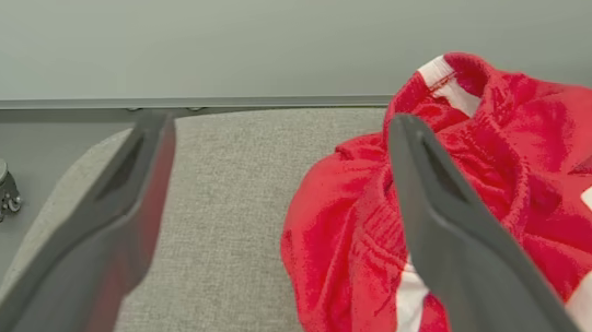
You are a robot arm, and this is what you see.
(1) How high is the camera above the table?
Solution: 25.2 centimetres
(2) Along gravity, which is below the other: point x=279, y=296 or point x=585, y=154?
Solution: point x=279, y=296
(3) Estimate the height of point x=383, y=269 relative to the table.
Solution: 7.3 centimetres
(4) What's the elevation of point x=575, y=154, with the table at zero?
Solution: 3.6 centimetres
